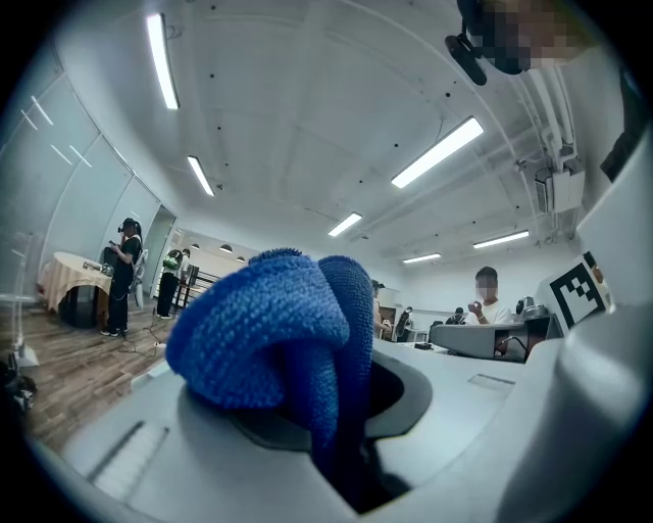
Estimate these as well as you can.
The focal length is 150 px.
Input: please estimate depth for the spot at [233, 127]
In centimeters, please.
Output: 198.6 cm
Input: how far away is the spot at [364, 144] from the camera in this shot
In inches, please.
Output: 82.1 in
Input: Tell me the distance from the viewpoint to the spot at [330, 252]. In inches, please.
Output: 194.4 in
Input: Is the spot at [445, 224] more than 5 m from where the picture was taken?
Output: no
